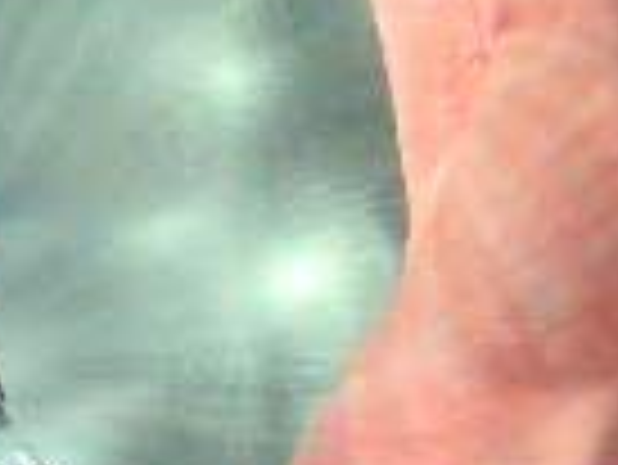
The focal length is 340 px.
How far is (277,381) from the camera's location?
0.14 meters

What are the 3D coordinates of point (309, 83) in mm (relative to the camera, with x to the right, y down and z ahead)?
(0, -52, 113)

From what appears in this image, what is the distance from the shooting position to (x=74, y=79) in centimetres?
18.3

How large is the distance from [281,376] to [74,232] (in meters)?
0.18

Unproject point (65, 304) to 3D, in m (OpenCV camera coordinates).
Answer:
(-0.204, 0.057, 0.239)

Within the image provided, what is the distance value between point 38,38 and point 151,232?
0.723 feet

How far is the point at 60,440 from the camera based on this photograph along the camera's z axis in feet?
1.20

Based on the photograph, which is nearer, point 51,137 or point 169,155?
point 169,155

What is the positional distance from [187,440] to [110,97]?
0.22 metres

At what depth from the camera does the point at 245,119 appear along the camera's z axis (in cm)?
12.7

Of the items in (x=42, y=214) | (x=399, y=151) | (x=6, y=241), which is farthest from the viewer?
(x=6, y=241)

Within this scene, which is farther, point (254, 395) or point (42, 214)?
point (42, 214)

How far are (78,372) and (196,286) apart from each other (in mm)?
212

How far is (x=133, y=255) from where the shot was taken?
0.18 m

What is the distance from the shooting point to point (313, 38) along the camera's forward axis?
109mm

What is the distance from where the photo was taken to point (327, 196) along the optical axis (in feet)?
0.39

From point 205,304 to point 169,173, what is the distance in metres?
0.07

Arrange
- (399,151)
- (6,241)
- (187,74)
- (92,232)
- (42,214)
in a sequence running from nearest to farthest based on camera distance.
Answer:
(399,151) → (187,74) → (92,232) → (42,214) → (6,241)

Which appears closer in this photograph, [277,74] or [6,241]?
[277,74]

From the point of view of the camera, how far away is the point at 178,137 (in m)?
0.15

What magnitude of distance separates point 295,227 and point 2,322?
562 mm

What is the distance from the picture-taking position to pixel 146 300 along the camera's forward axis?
17.8cm

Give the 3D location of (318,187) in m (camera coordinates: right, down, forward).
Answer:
(0.003, -0.016, 0.118)
